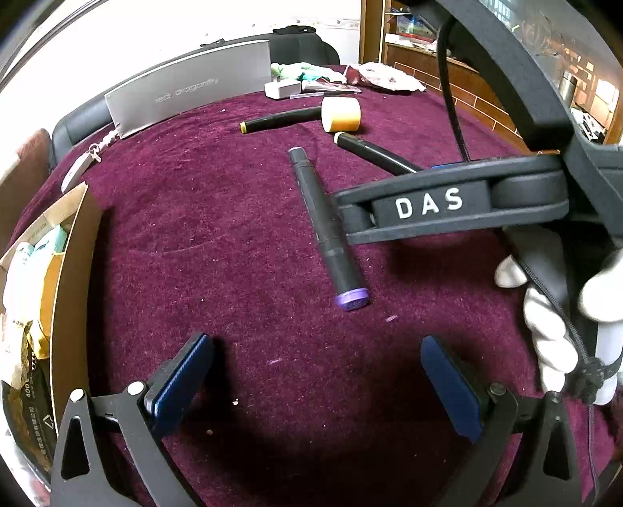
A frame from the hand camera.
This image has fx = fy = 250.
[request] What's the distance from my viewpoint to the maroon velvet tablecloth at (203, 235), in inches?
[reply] ~6.0 in
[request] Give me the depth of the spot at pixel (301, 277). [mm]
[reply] ~131 mm
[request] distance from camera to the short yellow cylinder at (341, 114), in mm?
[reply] ~211 mm
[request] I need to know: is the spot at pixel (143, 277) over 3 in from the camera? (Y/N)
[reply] Y
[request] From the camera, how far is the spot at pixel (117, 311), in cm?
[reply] ~11.6 cm
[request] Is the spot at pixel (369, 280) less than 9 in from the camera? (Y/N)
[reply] Y
